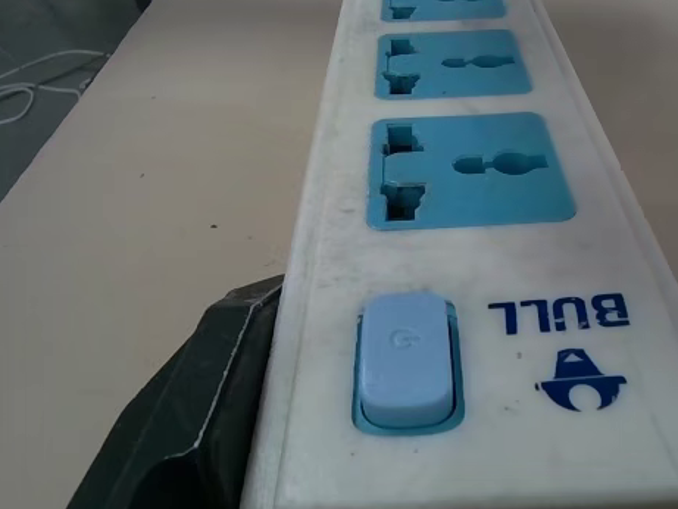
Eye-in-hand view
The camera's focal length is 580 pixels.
Please estimate the real-world length of the pale blue switch at pixel [402, 358], taking its longest visible dimension.
A. 3.1 cm
B. 1.7 cm
B
how far away is the pale blue switch at pixel [402, 358] from the camera in this shot
A. 12.1 cm
B. 6.7 cm
C. 22.0 cm
B
Would you mind estimating how wide the pale blue switch at pixel [402, 358] is?
1.0 cm
